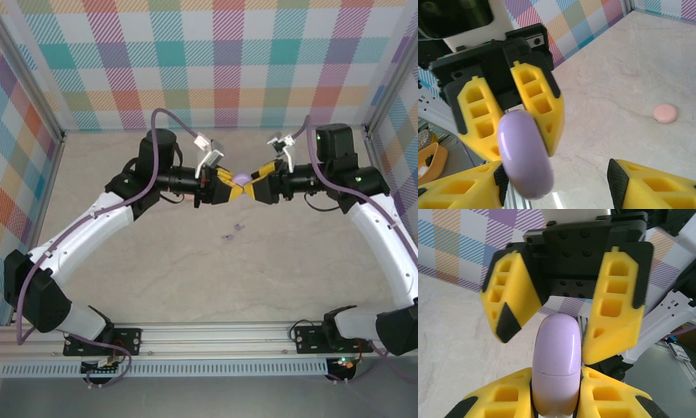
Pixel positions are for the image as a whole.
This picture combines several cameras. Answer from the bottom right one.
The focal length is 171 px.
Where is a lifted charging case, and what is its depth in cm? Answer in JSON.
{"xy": [557, 357], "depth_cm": 6.3}
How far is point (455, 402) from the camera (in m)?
0.36
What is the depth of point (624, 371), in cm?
42.8
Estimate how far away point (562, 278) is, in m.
0.16
